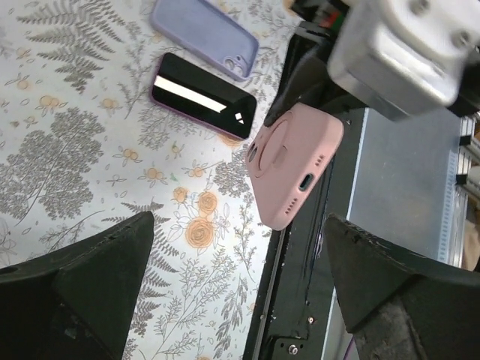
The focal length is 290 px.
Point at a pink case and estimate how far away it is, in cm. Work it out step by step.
Position in the image: (304, 139)
Opposite edges: (257, 205), (317, 109)
Apparent span = sqrt((317 - 257)^2 + (205 - 109)^2) = 113 px
Actual span ≈ 7.0 cm
Distance = focal length * actual span / apparent span = 290 * 7.0 / 113 = 18.0 cm
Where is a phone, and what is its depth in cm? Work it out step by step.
Position in the image: (185, 89)
Opposite edges: (156, 74), (252, 122)
Apparent span = sqrt((252 - 156)^2 + (122 - 74)^2) = 107 px
Actual span ≈ 14.3 cm
Distance = focal length * actual span / apparent span = 290 * 14.3 / 107 = 38.8 cm
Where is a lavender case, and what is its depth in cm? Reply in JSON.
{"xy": [197, 25], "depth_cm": 39.4}
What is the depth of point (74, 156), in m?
0.315
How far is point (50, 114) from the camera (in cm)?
30.5
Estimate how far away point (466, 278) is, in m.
0.070
